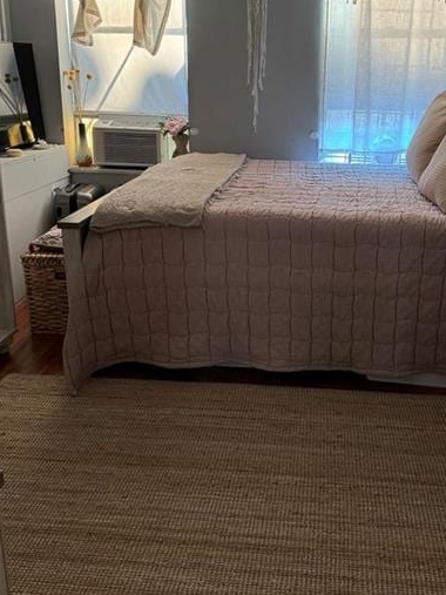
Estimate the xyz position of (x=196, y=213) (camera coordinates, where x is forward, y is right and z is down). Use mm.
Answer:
(2330, -101, -329)

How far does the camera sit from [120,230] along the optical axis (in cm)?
237

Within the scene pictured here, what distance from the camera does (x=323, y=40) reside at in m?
3.64

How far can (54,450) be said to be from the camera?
2.11 m

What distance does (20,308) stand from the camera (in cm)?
330

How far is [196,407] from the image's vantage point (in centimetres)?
232

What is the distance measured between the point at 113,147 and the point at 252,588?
10.4 ft

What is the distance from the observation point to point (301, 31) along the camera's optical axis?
3.65 meters

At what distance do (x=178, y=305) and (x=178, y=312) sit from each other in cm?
3

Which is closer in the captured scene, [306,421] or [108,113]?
[306,421]

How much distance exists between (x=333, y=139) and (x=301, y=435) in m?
2.31

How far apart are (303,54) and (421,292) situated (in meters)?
2.11

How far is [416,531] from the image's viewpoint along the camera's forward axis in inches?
66.9

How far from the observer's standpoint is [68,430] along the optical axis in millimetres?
2218

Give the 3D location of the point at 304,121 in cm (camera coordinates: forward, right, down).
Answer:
(385, 53, -115)

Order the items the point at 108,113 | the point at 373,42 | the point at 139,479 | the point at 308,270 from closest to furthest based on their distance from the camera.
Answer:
the point at 139,479 → the point at 308,270 → the point at 373,42 → the point at 108,113

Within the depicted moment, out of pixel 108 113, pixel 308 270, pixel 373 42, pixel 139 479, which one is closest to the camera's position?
pixel 139 479

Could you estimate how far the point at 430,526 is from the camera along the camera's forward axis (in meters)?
1.71

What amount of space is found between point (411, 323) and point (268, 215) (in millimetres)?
698

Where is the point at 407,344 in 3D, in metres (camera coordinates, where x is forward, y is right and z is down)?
(2.35, 0.73, 0.18)

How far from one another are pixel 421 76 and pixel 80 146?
235 centimetres

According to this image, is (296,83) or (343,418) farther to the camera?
(296,83)
